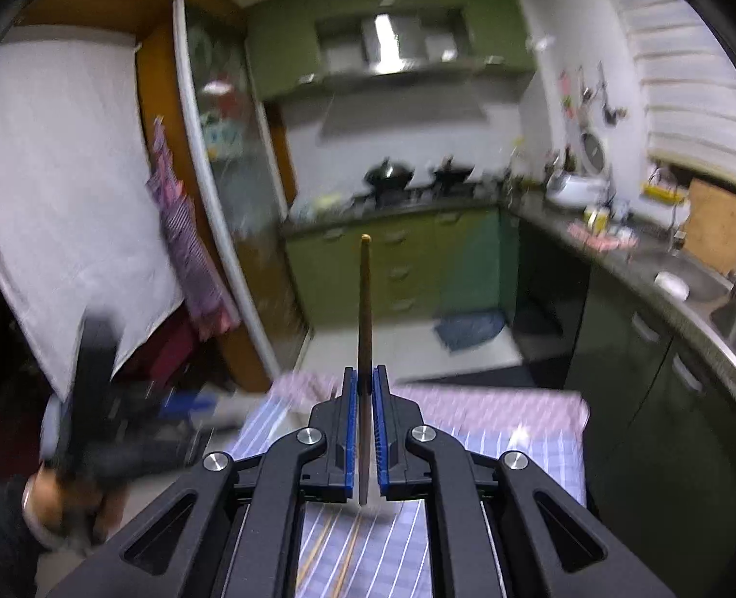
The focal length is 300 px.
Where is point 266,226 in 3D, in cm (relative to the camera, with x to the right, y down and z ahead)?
(-57.0, -41.0, 158.6)

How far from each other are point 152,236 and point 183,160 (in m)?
0.357

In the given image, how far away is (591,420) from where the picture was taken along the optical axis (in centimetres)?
76.9

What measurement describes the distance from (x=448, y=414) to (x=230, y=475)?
47.1cm

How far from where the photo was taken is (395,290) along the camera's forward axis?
6.119 feet

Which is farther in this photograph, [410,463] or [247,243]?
[247,243]

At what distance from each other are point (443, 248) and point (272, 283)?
1003mm

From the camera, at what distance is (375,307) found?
193.7 centimetres

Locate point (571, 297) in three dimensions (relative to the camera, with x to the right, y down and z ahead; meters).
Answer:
(0.754, -0.010, 0.919)

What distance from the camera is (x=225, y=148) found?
1.179 metres

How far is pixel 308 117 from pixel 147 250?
57.83 inches

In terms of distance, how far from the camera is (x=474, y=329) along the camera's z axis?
1.828m

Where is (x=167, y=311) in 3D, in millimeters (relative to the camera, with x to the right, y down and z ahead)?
(-889, 49, 1109)

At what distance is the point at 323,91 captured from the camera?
1603 millimetres

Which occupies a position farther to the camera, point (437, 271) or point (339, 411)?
point (437, 271)

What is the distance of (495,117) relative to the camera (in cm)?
174.9

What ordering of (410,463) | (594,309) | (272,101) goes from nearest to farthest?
1. (410,463)
2. (594,309)
3. (272,101)

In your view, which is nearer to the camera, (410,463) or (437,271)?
(410,463)

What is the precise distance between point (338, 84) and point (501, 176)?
1.188 m

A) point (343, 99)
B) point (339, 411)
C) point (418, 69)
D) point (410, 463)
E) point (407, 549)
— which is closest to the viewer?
point (410, 463)

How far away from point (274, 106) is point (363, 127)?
2.135ft

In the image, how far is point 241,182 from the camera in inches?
52.30

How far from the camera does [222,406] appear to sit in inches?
61.76
